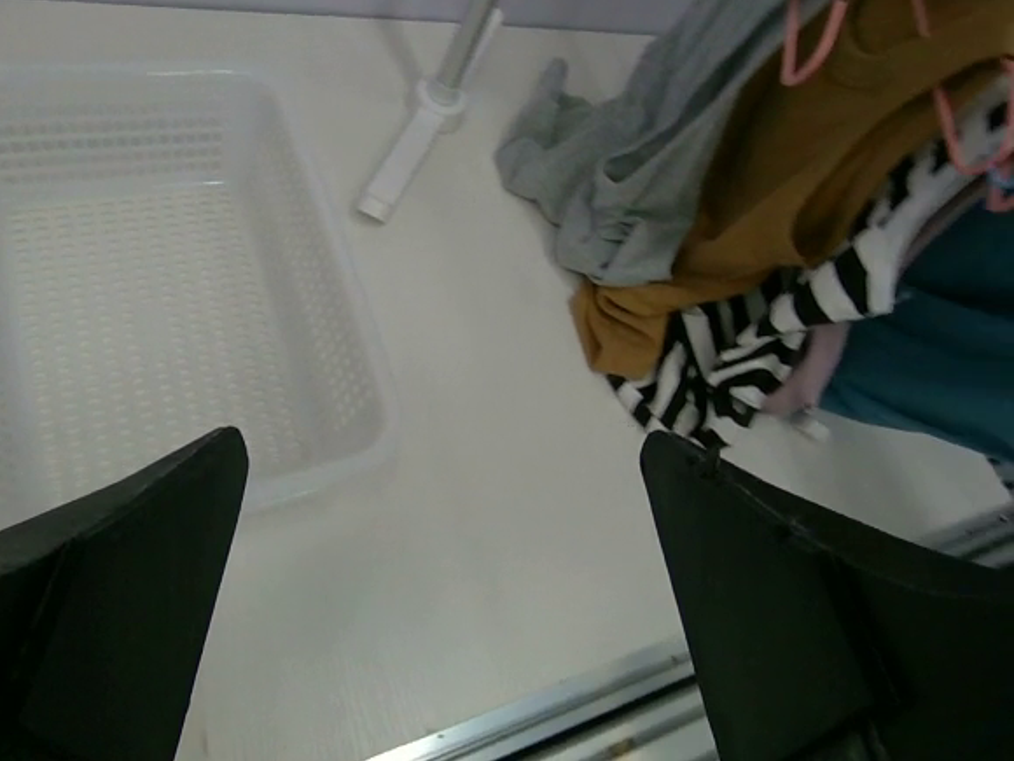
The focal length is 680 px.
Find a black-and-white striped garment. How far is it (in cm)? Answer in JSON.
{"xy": [731, 350], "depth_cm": 58.8}
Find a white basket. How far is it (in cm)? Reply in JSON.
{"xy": [126, 282], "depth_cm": 52.5}
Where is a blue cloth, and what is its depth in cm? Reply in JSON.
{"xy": [927, 368], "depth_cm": 53.5}
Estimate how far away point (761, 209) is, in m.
0.540
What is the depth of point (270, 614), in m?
0.452
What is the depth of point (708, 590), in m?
0.112
